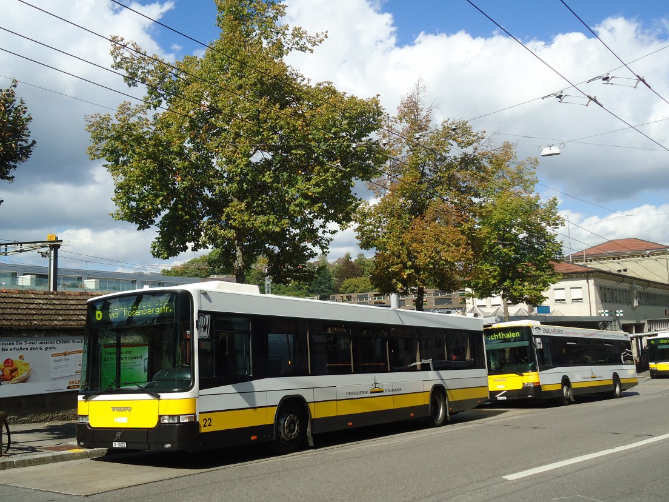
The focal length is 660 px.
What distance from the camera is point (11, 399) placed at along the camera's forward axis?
1514 cm

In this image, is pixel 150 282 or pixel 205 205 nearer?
pixel 205 205

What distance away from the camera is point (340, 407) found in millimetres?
13570

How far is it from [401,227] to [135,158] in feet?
36.3

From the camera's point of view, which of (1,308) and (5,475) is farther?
(1,308)

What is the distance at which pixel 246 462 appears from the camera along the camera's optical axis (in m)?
11.1

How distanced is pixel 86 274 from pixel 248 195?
54.5m

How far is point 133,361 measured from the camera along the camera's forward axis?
423 inches

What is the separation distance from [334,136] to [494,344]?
9372 millimetres

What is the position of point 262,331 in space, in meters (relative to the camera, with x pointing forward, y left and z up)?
(11.85, 1.31, -1.45)

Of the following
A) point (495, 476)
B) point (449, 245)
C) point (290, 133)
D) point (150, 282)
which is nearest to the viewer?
point (495, 476)

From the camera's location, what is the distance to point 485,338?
77.3 feet

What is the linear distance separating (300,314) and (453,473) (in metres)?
4.72

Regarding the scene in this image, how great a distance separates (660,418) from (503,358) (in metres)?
6.29

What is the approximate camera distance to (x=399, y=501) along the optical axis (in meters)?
7.50

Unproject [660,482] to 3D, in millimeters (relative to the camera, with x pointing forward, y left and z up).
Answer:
(8552, -4202, -2991)

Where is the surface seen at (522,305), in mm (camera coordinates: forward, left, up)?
(56897, -16187, -4666)

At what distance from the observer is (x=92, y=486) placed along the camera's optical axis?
28.8 ft

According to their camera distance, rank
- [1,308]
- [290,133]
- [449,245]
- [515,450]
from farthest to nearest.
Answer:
[449,245] > [290,133] > [1,308] > [515,450]

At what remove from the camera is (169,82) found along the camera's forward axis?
2127cm

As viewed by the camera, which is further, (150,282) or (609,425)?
(150,282)

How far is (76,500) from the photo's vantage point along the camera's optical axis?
7771mm

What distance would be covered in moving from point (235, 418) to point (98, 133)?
41.1 feet
